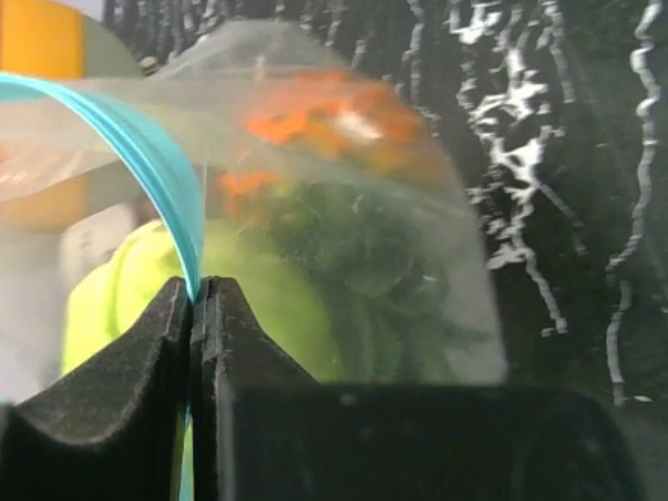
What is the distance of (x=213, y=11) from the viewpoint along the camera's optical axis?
0.593 m

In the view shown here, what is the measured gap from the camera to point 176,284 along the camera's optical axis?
13.1 centimetres

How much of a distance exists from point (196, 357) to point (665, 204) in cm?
26.7

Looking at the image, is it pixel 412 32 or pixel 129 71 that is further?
pixel 129 71

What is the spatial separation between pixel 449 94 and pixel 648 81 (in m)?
0.109

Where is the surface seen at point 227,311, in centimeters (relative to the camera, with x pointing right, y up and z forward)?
(-1.9, -1.1, 11.4)

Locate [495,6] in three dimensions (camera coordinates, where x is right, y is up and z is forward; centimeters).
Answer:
(8.7, 13.4, 37.2)

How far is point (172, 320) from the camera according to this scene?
109mm

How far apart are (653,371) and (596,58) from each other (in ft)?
0.471

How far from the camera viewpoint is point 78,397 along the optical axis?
0.250ft

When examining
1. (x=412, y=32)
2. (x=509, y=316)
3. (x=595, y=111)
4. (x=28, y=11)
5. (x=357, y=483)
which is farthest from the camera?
(x=28, y=11)

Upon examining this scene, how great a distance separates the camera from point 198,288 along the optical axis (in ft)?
0.425

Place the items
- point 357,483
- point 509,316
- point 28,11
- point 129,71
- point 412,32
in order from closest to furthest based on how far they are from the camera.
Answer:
point 357,483 → point 509,316 → point 412,32 → point 28,11 → point 129,71

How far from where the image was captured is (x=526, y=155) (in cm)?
35.4

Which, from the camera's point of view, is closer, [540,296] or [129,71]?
[540,296]

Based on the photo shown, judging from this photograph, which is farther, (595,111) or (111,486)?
(595,111)

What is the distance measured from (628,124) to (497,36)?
91mm

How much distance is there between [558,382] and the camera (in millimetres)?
335

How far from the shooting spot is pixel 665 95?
307 mm

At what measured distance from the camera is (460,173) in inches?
15.09

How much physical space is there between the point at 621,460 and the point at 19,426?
0.099ft

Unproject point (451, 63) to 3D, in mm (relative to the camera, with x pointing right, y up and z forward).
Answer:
(66, 108, 392)

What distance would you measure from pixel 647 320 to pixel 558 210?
64mm
